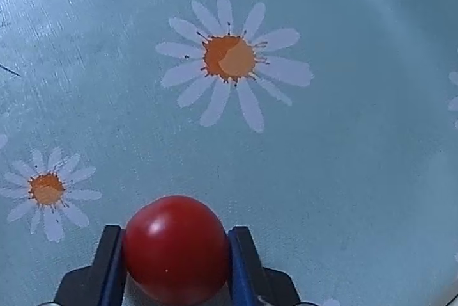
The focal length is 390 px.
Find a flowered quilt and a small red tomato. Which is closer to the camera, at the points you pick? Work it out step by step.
Flowered quilt: pixel (120, 16), depth ≈ 17.2 cm
Small red tomato: pixel (173, 242), depth ≈ 10.4 cm
Comparison: 10.4 < 17.2
Answer: small red tomato
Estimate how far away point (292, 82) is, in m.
0.158
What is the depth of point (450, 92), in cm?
14.7
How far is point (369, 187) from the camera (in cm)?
13.9
